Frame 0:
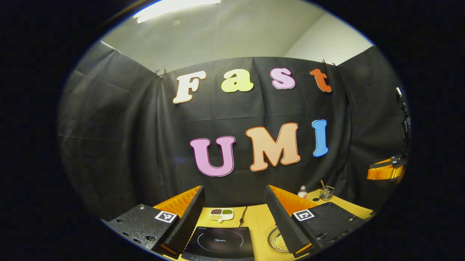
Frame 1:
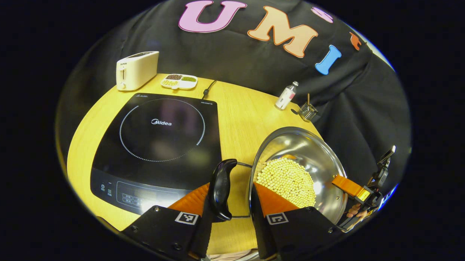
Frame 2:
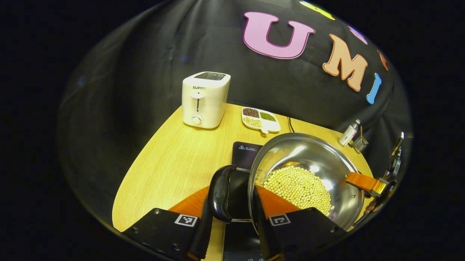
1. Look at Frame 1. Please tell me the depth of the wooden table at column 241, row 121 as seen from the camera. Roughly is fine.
Approximately 41 cm.
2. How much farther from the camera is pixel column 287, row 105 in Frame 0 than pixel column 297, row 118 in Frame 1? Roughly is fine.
12 cm.
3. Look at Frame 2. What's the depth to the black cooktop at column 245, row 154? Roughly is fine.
Approximately 24 cm.
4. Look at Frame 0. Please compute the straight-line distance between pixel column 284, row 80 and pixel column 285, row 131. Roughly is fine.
Approximately 44 cm.
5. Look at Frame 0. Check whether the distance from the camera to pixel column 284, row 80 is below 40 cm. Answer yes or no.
No.
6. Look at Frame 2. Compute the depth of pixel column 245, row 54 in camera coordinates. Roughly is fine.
Approximately 40 cm.
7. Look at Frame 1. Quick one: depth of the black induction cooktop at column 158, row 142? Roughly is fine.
Approximately 20 cm.
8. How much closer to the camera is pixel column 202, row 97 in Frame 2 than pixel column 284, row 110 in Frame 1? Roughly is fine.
33 cm.
